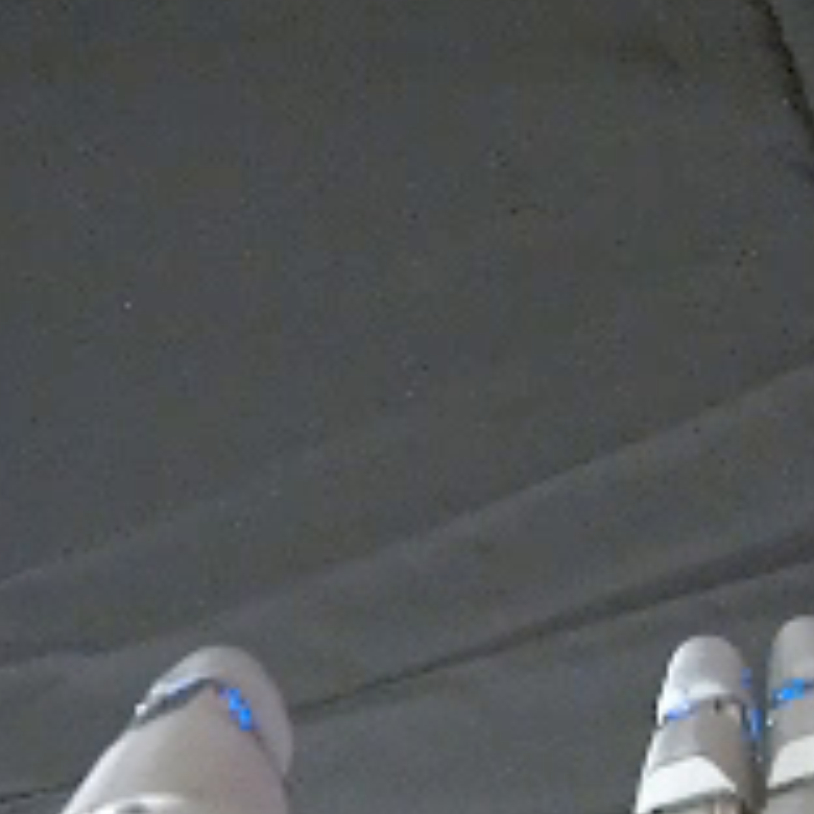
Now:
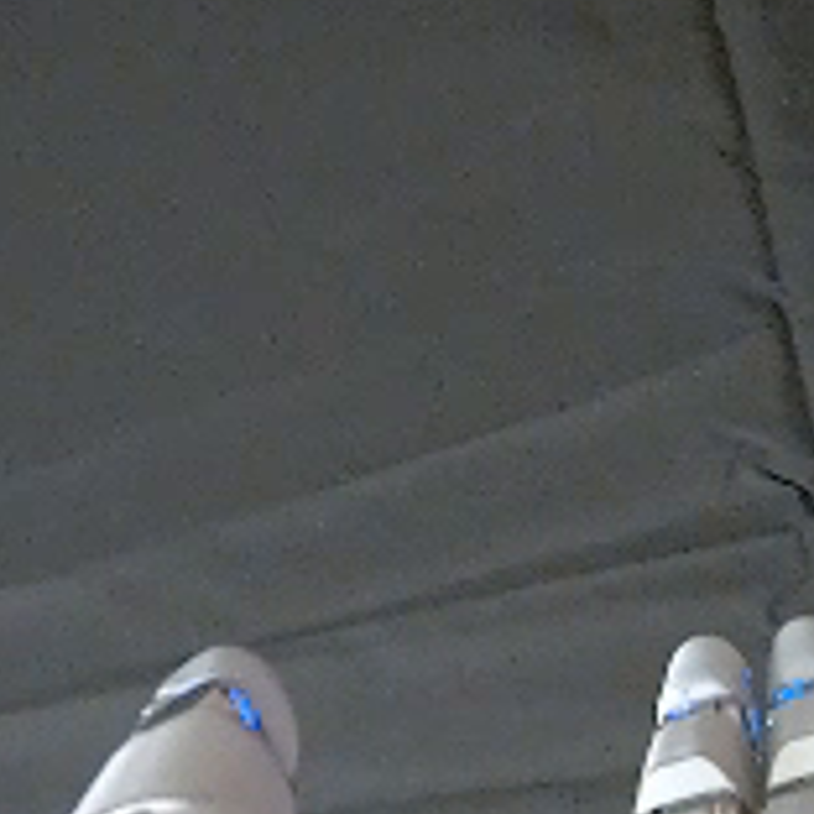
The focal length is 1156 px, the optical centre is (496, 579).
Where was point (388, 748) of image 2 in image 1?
[508, 779]
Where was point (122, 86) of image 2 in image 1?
[195, 150]
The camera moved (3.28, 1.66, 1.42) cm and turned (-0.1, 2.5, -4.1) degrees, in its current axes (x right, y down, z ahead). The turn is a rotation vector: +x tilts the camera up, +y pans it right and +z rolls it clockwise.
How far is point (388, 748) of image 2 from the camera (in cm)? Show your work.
Same point in image 1: (508, 779)
Lens distortion: small, but non-square pixels can throw off triangulation
Estimated depth ≈ 68.6 cm
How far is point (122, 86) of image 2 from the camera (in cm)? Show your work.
Same point in image 1: (195, 150)
Lens distortion: small, but non-square pixels can throw off triangulation
Estimated depth ≈ 88.0 cm
